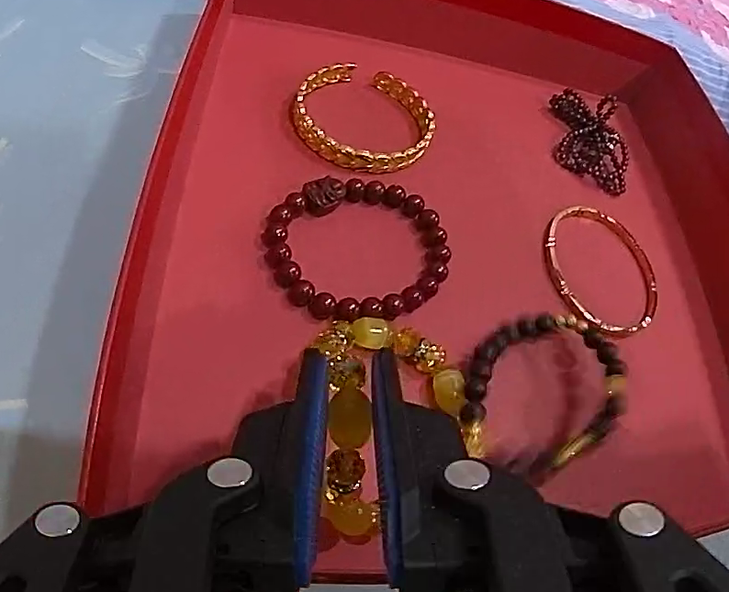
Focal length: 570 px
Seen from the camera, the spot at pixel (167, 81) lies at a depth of 213 mm.
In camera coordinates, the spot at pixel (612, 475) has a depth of 177 mm.
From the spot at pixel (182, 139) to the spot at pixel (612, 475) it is 183 mm.
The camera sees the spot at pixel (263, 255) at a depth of 184 mm.
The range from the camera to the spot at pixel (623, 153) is 251 mm.
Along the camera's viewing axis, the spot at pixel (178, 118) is 152 mm out.
